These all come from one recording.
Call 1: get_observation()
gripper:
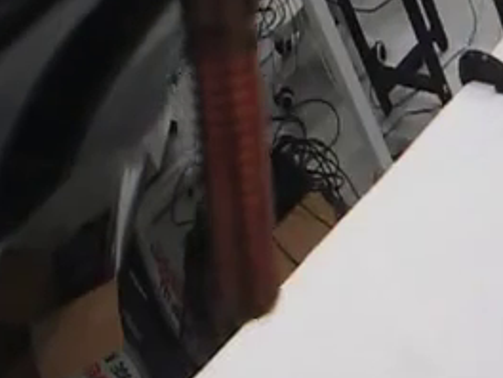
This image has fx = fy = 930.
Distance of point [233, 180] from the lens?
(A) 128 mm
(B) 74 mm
(A) 128 mm
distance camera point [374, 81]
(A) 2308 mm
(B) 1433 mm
(A) 2308 mm
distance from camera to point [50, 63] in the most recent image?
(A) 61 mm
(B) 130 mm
(B) 130 mm
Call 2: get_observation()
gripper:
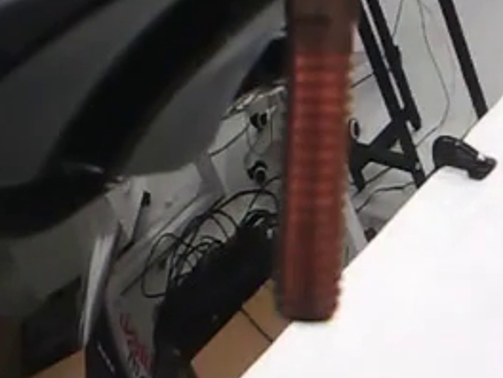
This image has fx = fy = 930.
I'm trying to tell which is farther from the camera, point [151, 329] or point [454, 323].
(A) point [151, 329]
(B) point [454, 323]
(A) point [151, 329]
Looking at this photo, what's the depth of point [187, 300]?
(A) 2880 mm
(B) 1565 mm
(B) 1565 mm
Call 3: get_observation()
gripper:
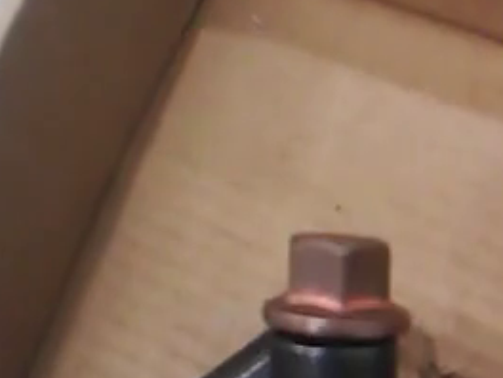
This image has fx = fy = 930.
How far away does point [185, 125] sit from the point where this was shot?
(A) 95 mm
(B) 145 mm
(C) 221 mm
(C) 221 mm
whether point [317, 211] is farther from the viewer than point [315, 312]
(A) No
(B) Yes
(B) Yes
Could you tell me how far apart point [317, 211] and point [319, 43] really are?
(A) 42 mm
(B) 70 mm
(A) 42 mm
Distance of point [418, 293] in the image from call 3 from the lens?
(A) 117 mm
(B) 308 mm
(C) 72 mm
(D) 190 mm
(D) 190 mm
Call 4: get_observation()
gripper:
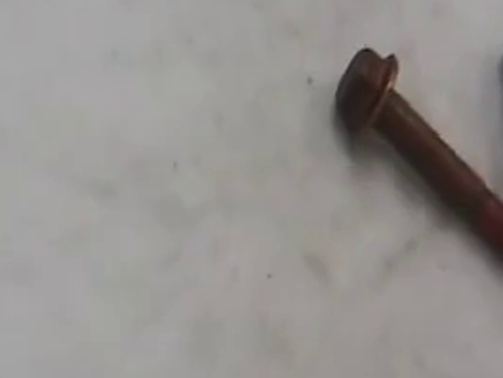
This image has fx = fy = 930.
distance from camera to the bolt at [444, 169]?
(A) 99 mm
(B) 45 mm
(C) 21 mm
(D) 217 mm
(D) 217 mm
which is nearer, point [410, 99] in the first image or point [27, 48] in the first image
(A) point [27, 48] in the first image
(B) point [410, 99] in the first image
(A) point [27, 48] in the first image
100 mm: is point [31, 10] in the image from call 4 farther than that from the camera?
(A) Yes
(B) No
(A) Yes
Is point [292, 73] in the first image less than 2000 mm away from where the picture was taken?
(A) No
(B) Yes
(A) No
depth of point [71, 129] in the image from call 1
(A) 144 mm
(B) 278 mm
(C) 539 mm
(A) 144 mm
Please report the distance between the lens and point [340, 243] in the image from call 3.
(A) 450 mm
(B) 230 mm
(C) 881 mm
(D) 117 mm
(D) 117 mm
